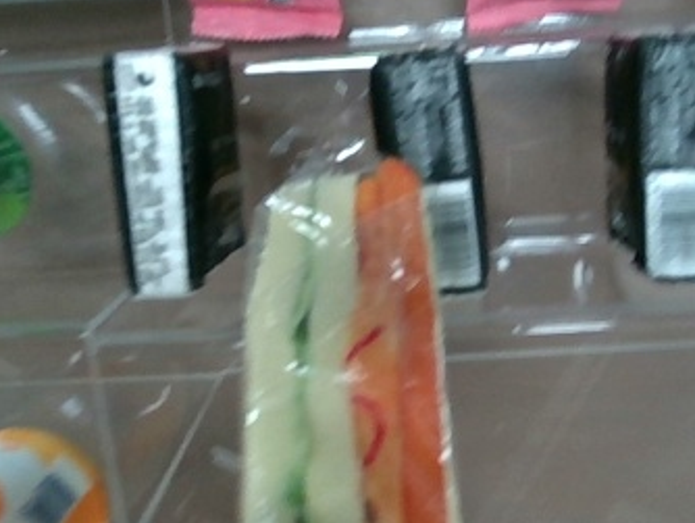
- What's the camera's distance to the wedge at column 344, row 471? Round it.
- about 18 centimeters
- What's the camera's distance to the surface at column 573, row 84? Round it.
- about 36 centimeters
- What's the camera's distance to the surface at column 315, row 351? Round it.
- about 20 centimeters
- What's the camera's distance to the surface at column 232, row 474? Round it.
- about 41 centimeters
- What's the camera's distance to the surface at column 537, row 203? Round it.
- about 37 centimeters
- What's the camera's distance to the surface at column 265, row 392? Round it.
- about 19 centimeters
